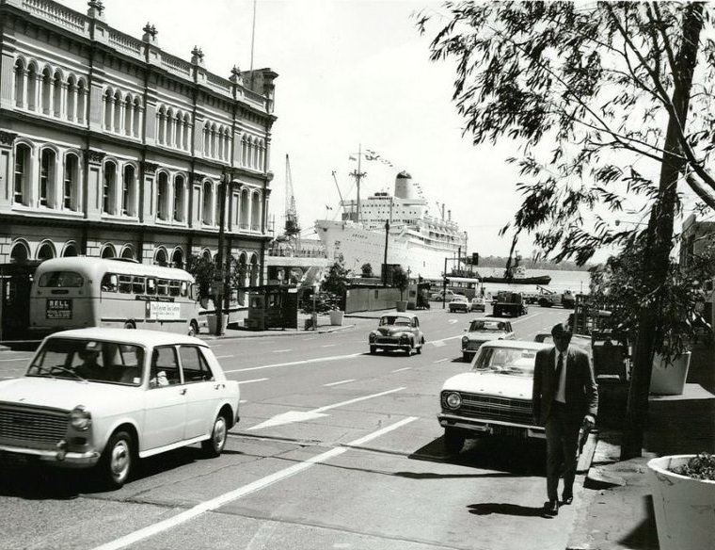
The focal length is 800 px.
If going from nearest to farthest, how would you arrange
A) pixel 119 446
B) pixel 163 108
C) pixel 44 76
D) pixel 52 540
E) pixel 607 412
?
pixel 52 540, pixel 119 446, pixel 607 412, pixel 44 76, pixel 163 108

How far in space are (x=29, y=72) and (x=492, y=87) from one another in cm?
3355

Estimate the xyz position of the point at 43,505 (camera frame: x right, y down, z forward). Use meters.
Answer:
(-2.84, 2.08, 7.21)

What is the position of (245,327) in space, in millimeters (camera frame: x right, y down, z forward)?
(-6330, 2940, 44875)

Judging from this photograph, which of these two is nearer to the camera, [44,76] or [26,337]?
[26,337]

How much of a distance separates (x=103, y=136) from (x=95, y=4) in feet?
21.6

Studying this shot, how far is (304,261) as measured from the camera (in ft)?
232

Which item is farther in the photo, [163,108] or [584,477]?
[163,108]

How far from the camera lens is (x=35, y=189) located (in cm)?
3716

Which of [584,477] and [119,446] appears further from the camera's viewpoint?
[584,477]

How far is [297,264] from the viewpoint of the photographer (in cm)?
6944

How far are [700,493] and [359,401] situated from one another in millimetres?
10952

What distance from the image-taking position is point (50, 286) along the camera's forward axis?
90.8ft

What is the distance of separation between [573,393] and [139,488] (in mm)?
4517

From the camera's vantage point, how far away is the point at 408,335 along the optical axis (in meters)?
30.7

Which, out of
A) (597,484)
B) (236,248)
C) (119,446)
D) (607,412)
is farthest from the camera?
(236,248)

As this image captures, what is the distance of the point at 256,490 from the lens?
832cm

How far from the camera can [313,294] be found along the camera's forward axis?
155ft

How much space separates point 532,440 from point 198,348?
4.53 meters

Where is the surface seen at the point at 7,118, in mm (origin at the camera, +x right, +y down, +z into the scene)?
(-15377, -6892, 35062)

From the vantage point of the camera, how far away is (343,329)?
5072 centimetres

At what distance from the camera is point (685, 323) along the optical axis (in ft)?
35.1

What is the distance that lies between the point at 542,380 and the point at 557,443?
2.10 ft
